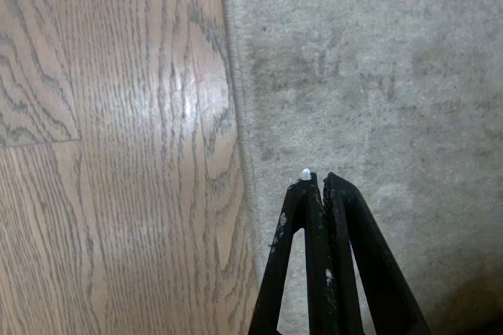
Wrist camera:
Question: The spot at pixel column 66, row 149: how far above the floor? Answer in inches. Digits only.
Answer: 0.0

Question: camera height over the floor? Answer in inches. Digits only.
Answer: 18.9

